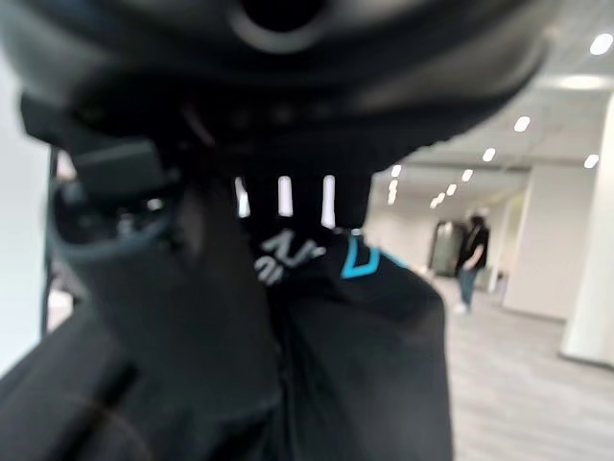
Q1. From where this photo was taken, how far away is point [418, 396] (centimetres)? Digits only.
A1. 8.8

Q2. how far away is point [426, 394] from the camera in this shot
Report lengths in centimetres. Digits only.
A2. 8.9

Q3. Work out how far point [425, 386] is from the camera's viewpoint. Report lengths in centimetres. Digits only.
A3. 8.9

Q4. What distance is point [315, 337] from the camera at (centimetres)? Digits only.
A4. 8.6

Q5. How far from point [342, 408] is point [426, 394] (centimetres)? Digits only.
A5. 2.8

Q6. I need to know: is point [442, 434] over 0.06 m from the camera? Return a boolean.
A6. true

